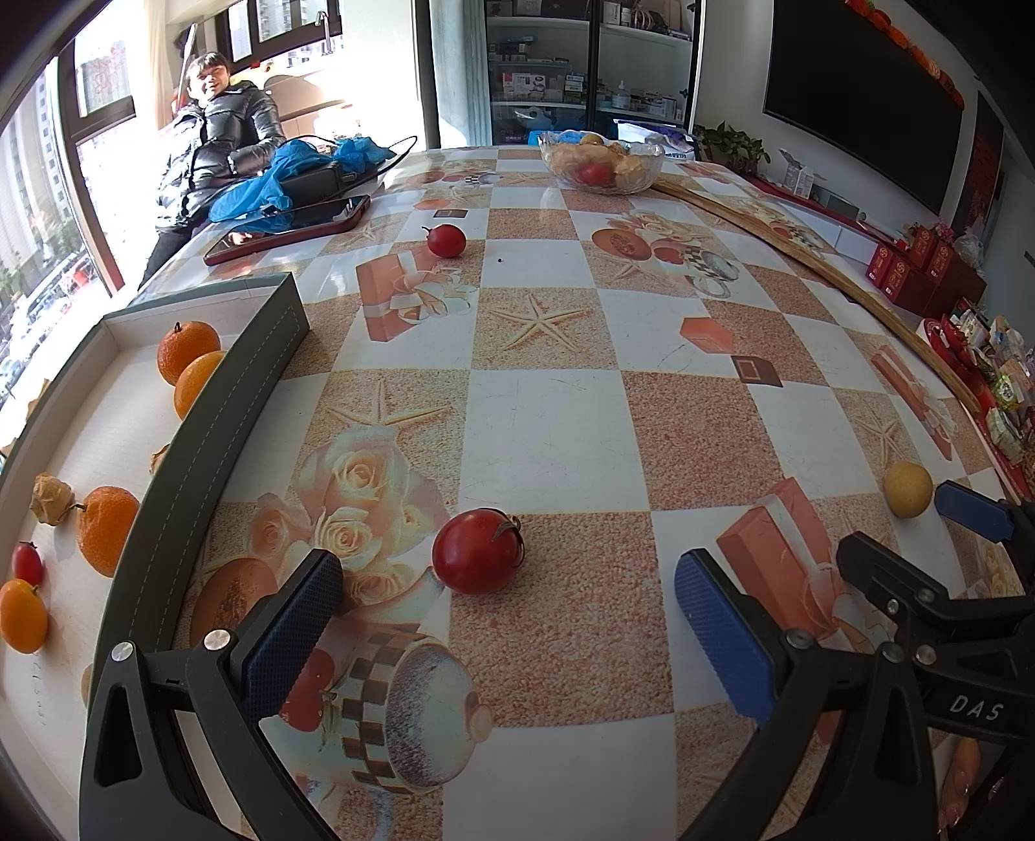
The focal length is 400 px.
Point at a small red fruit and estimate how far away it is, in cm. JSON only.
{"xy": [479, 550], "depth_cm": 9.8}
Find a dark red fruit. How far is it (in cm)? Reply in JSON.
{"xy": [447, 240], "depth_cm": 21.4}
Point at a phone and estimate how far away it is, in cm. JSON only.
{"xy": [339, 214], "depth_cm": 28.3}
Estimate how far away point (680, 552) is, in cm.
11.5
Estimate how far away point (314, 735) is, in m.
0.08
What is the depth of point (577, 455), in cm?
13.8
